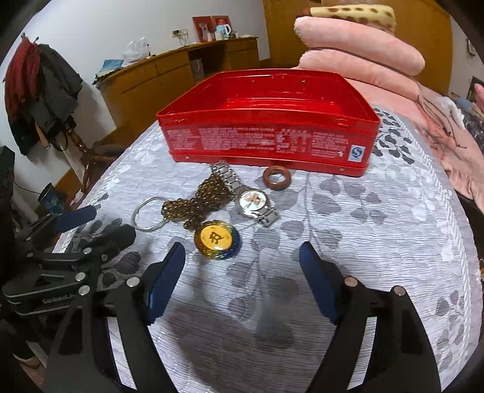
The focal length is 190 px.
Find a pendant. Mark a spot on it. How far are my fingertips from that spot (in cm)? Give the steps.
Where the fingertips would meet: at (244, 249), depth: about 12.9 cm
Pendant: at (217, 239), depth: about 14.2 cm
Forward = object depth - fingertip depth = 14.2 - 12.9 = 1.3 cm
Right of the fingertips: about -2.1 cm
Down from the fingertips: about -0.4 cm
Total distance = sqrt(forward^2 + right^2 + down^2) = sqrt(1.3^2 + (-2.1)^2 + (-0.4)^2) = 2.5 cm
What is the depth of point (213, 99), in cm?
31.5
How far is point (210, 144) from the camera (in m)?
0.195
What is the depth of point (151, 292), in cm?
6.7
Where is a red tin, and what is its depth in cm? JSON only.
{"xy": [266, 142], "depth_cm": 17.6}
